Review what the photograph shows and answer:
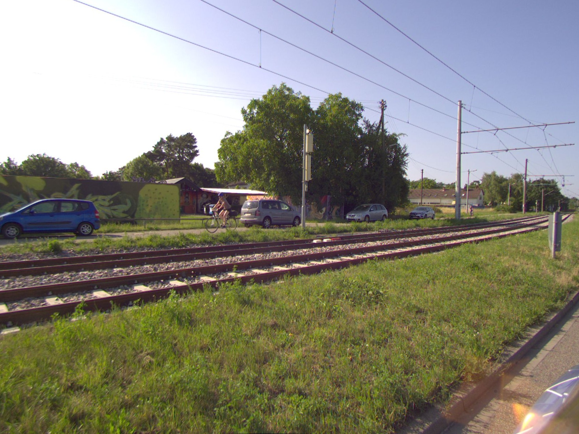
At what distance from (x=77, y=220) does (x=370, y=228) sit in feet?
46.1

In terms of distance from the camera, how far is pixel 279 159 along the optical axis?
3262 centimetres

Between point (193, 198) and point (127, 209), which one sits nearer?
point (127, 209)

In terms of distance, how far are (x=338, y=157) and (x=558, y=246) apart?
22739 mm

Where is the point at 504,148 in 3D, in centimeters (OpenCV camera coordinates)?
(1702, -523, 2942)

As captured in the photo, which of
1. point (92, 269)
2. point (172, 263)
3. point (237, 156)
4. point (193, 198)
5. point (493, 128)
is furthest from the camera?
point (193, 198)

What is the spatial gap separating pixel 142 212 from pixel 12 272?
792 inches

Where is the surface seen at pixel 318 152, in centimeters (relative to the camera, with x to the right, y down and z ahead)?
(277, -605, 3534)

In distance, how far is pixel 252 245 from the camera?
12.1 meters

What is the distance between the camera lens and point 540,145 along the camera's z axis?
28021mm

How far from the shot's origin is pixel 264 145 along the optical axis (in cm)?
3192

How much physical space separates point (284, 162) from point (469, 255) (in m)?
28.3

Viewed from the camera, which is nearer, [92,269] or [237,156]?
[92,269]

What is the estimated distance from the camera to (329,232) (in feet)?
56.0

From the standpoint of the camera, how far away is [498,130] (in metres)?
29.8

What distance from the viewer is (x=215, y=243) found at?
11887mm

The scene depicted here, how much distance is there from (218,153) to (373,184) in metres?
17.6

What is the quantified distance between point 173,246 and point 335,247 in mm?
5216

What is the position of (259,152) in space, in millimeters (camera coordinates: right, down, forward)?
(-2780, -5748, 32959)

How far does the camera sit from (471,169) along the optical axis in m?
65.8

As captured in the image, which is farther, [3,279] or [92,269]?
[92,269]

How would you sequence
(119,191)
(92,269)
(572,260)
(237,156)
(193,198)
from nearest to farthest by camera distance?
(92,269) → (572,260) → (119,191) → (237,156) → (193,198)

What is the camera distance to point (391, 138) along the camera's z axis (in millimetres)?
38068
